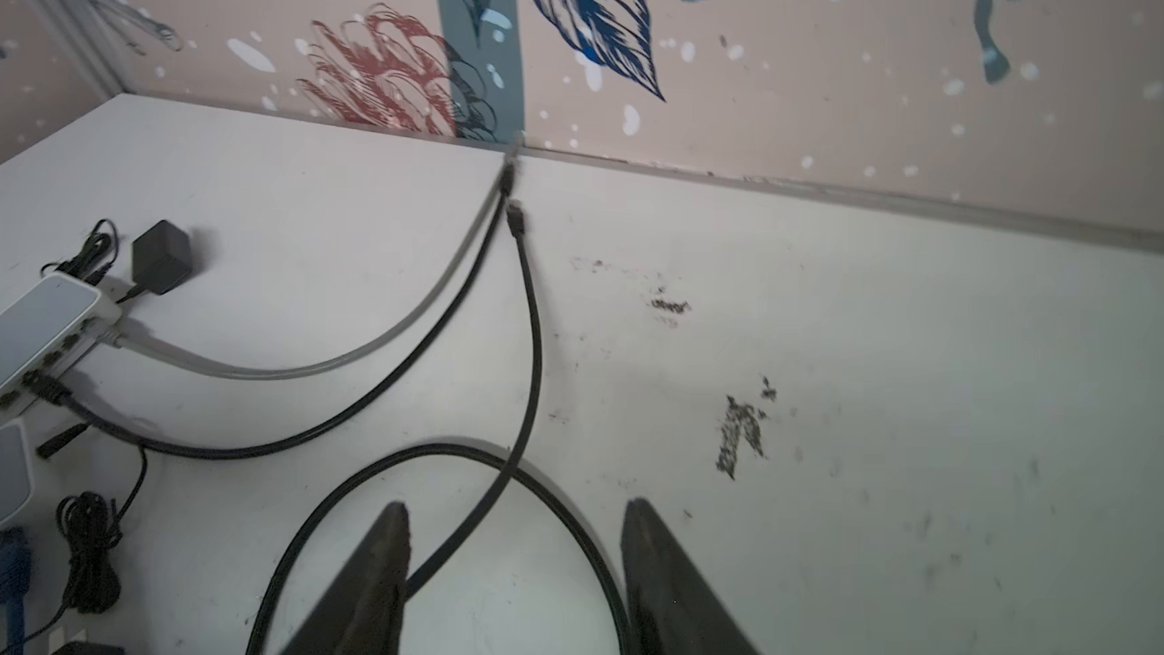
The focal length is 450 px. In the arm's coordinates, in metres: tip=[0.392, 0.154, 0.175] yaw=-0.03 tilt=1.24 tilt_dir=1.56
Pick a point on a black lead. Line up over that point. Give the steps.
Black lead: at (537, 354)
Spot straight below the gripper: (530, 641)
Offset right in the image ≈ 0.010 m
Offset up in the image ≈ 0.146 m
Image right, in the arm's axes = (cos(yaw), sin(yaw)) = (cos(-0.03), sin(-0.03)) = (1.000, -0.030)
Image up, in the arm's axes = (-sin(yaw), cos(yaw)) = (0.030, 1.000)
Move = offset right * image right + offset up * image up = 0.010 * (1.000, -0.030) + 0.146 * (0.030, 1.000) = (0.014, 0.146) m
Target = tip + move = (0.392, 0.154) + (0.014, 0.146) = (0.406, 0.300) m
Length of the move = sqrt(0.014^2 + 0.146^2) = 0.147 m
Lined up already (within 0.02 m)? 0.147 >= 0.02, so no
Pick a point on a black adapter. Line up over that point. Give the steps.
Black adapter: at (160, 259)
Spot straight below the gripper: (530, 641)
Offset right in the image ≈ -0.289 m
Offset up in the image ≈ 0.227 m
Image right, in the arm's axes = (cos(yaw), sin(yaw)) = (cos(-0.03), sin(-0.03)) = (1.000, -0.030)
Image up, in the arm's axes = (-sin(yaw), cos(yaw)) = (0.030, 1.000)
Move = offset right * image right + offset up * image up = -0.289 * (1.000, -0.030) + 0.227 * (0.030, 1.000) = (-0.282, 0.236) m
Target = tip + move = (0.392, 0.154) + (-0.282, 0.236) = (0.110, 0.390) m
Length of the move = sqrt((-0.282)^2 + 0.236^2) = 0.368 m
Lined up already (within 0.02 m)? 0.368 >= 0.02, so no
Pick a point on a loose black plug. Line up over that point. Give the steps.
Loose black plug: at (517, 214)
Spot straight below the gripper: (530, 641)
Offset right in the image ≈ -0.003 m
Offset up in the image ≈ 0.278 m
Image right, in the arm's axes = (cos(yaw), sin(yaw)) = (cos(-0.03), sin(-0.03)) = (1.000, -0.030)
Image up, in the arm's axes = (-sin(yaw), cos(yaw)) = (0.030, 1.000)
Move = offset right * image right + offset up * image up = -0.003 * (1.000, -0.030) + 0.278 * (0.030, 1.000) = (0.005, 0.278) m
Target = tip + move = (0.392, 0.154) + (0.005, 0.278) = (0.397, 0.432) m
Length of the move = sqrt(0.005^2 + 0.278^2) = 0.278 m
Lined up already (within 0.02 m)? 0.278 >= 0.02, so no
